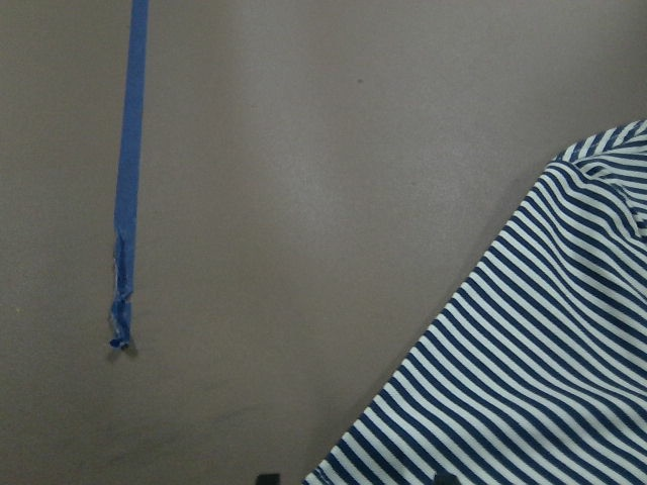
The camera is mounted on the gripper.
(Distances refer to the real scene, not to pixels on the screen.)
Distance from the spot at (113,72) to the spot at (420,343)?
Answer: 21.3cm
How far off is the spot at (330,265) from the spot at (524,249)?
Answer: 8.8cm
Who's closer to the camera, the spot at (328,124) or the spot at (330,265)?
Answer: The spot at (330,265)
